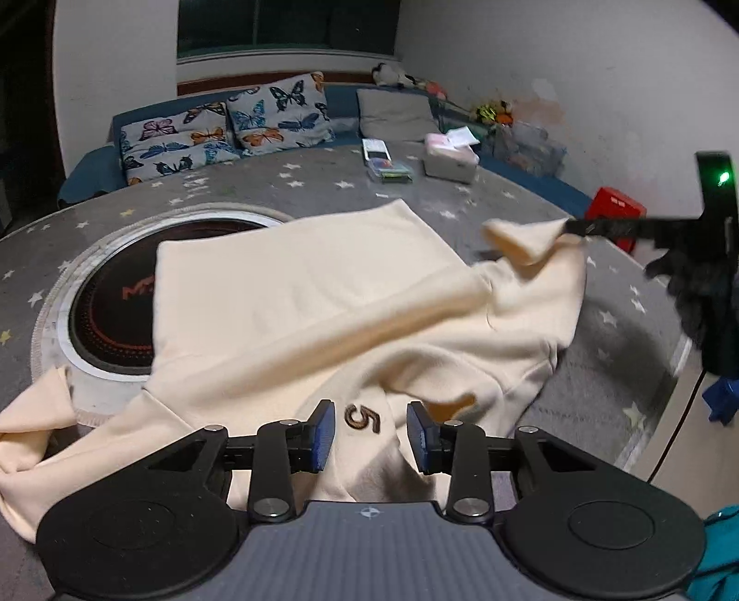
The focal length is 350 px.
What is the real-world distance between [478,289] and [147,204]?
0.45 metres

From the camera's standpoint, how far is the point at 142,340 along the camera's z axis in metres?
0.22

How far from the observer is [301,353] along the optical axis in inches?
7.83

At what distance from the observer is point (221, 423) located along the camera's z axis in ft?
0.54

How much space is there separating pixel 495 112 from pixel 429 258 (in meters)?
2.40

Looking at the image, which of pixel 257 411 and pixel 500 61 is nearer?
pixel 257 411

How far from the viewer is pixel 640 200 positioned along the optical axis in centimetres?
146.6

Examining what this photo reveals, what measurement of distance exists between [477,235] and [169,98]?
206.9 centimetres

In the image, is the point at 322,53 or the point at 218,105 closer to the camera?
the point at 218,105

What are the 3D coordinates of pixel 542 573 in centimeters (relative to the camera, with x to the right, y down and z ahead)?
(2.8, 4.0, 3.9)

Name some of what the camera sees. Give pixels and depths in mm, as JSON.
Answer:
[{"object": "round inset cooktop", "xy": [111, 315], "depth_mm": 237}, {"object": "cream sweatshirt", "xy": [295, 296], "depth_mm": 265}, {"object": "tissue box", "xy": [450, 162], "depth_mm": 513}, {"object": "grey star-patterned table cover", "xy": [461, 199], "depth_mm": 474}, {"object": "red box", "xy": [616, 208], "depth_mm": 1386}]

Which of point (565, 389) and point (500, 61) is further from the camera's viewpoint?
point (500, 61)

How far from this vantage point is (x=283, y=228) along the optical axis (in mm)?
343

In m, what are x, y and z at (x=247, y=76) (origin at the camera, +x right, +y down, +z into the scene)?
(-0.837, -1.670, 1.761)

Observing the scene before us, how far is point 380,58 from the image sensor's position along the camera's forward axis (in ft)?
8.00

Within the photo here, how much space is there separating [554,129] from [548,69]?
446 millimetres

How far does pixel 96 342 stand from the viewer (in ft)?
0.70

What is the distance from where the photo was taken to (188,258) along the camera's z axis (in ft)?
0.94
